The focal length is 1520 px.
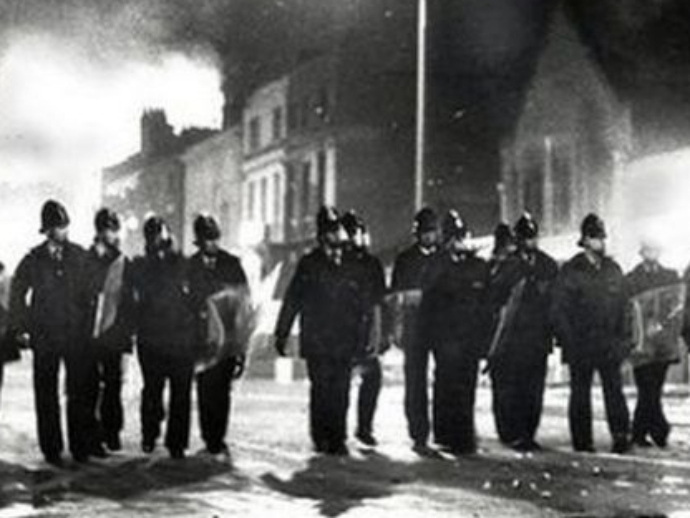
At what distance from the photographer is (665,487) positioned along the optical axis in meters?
10.4

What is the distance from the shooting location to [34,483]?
416 inches

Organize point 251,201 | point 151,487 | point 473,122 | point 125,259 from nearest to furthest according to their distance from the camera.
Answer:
point 151,487
point 125,259
point 473,122
point 251,201

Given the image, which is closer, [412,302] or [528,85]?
[412,302]

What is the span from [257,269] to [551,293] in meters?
47.4

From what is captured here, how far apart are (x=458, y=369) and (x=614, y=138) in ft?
102

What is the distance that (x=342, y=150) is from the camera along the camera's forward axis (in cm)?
5572

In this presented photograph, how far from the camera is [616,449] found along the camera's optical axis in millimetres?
13544

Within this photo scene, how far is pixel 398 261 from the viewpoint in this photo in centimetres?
1391

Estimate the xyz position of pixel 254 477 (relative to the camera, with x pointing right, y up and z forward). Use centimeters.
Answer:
(-65, -157, 1096)

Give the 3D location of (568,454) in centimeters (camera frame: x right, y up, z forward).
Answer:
(195, -170, 1329)

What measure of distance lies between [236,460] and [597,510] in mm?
4163

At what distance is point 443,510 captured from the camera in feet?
29.1

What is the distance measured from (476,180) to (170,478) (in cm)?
4527

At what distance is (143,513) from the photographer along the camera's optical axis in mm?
8749

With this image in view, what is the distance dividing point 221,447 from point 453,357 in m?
2.25

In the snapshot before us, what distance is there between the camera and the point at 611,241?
40521 mm

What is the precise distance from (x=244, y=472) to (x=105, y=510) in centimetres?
252

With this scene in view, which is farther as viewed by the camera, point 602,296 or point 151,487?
point 602,296

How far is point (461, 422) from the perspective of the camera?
13.5 metres

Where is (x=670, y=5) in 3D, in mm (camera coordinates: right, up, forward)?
(10485, 8137, 48884)

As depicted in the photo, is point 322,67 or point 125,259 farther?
point 322,67

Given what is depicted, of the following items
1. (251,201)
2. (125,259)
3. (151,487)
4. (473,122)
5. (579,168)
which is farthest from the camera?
(251,201)
